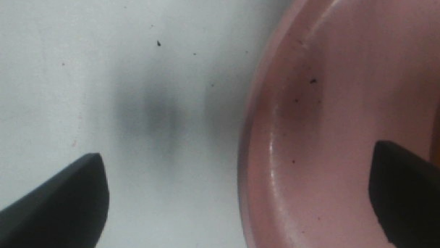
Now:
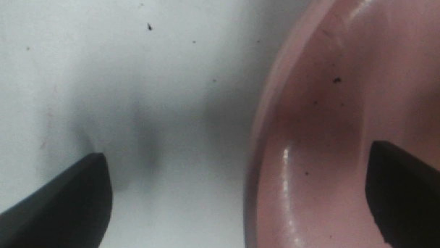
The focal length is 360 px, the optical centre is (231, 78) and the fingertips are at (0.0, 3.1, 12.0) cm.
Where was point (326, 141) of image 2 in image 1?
[308, 132]
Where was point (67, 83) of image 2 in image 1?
[94, 90]
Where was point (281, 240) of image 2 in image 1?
[274, 222]
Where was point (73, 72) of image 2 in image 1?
[98, 81]
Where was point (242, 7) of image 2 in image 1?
[233, 24]
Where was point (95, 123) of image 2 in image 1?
[116, 123]
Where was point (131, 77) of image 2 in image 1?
[144, 84]
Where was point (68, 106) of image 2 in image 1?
[94, 110]
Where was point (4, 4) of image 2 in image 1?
[45, 30]
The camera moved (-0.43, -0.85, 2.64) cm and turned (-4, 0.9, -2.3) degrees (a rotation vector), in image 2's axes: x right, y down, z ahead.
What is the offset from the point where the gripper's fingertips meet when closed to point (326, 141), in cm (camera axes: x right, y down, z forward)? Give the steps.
Match in image 1: (308, 132)
Lens distortion: small
Corrected for the turn = (308, 132) rotated by (4, -0.9, 2.3) degrees = (300, 109)
Shift in y = 109 − 141 = -32 px
Pixels from centre = 109 − 78 = 31 px
Depth = (focal length × move down − pixels from centre × move ahead) / shift = (360 × (-0.85) − 31 × 2.64) / (-32) = (-306 − 81.84) / (-32) = -387.84 / (-32) = 12.1 cm
Right of the camera = (x − centre x) × depth / focal length = (326 − 231) × 12.1 / 360 = 3.2 cm
Down from the camera = (y − centre y) × depth / focal length = (141 − 78) × 12.1 / 360 = 2.1 cm
Offset = (right, down, depth) − fingertips = (3.2, 2.1, 12.1) − (0.0, 3.1, 12.0) = (3.2, -1.0, 0.1) cm
Between the fingers? maybe
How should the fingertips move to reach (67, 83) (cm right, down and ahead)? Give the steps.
Match in image 1: (94, 90)
Lens distortion: small
Corrected for the turn = (94, 90) rotated by (4, -0.9, 2.3) degrees = (88, 59)
Shift in y = 59 − 83 = -24 px
Pixels from centre = 59 − 78 = -19 px
Depth = (focal length × move down − pixels from centre × move ahead) / shift = (360 × (-0.85) − (-19) × 2.64) / (-24) = (-306 − (-50.16)) / (-24) = -255.84 / (-24) = 10.7 cm
Right of the camera = (x − centre x) × depth / focal length = (67 − 231) × 10.7 / 360 = -4.9 cm
Down from the camera = (y − centre y) × depth / focal length = (83 − 78) × 10.7 / 360 = 0.1 cm
Offset = (right, down, depth) − fingertips = (-4.9, 0.1, 10.7) − (0.0, 3.1, 12.0) = (-4.9, -3.0, -1.3) cm
Between the fingers? no
